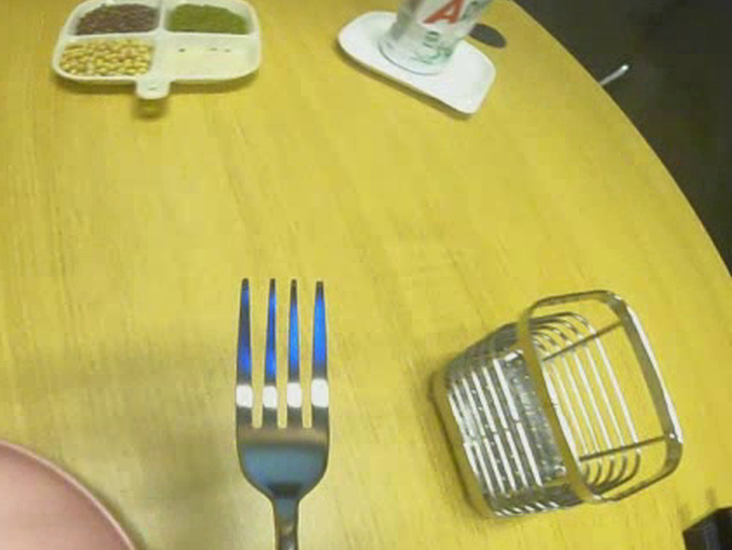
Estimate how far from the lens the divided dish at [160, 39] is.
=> 416mm, roughly.
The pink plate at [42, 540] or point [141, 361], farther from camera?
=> Probably point [141, 361].
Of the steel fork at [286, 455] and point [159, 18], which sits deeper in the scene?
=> Point [159, 18] lies farther out.
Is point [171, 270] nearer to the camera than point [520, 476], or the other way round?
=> Point [520, 476].
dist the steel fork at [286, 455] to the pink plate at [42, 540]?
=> I'd say 162mm.
